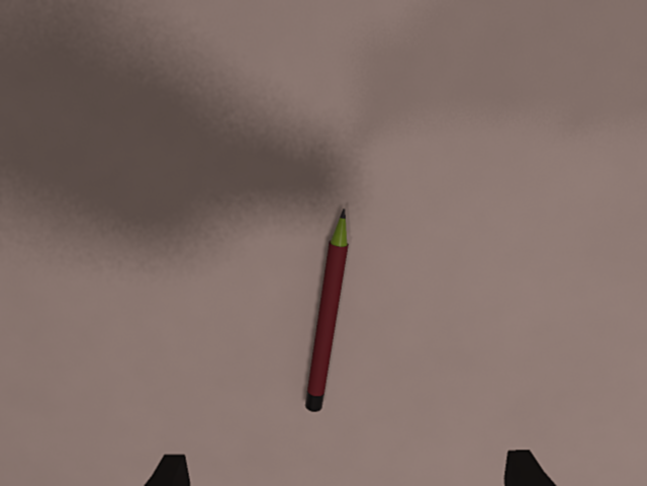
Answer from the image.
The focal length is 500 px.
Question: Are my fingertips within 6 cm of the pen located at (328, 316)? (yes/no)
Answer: no

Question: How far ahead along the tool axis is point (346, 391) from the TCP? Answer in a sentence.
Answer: The gripper's remaining advance to be level with point (346, 391) is 13.6 cm.

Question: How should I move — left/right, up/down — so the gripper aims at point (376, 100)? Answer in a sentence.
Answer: Aiming the tool tip at point (376, 100) without moving forward requires 1.6 cm right and 6.0 cm up.

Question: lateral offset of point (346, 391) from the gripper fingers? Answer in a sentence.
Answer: The lateral move that lines the hand up with point (346, 391) is 0.5 cm right.

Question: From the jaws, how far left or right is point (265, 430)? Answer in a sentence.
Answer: The lateral move that lines the hand up with point (265, 430) is 4.0 cm left.

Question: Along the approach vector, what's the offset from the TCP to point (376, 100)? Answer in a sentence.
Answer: Projected onto the approach axis, the distance from the fingertips to point (376, 100) comes to 14.2 cm.

